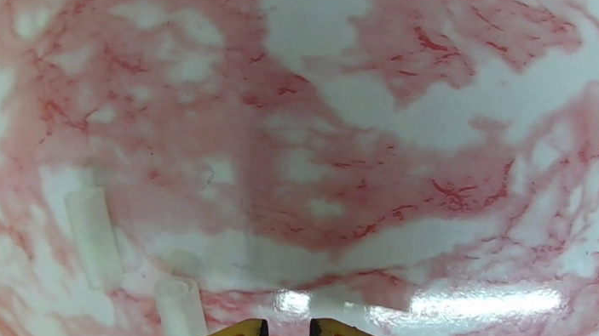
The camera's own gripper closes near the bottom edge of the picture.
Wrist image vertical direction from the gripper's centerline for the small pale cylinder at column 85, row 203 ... up
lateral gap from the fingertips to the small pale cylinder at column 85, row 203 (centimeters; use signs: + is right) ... -7
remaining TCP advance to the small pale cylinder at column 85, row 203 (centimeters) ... 3
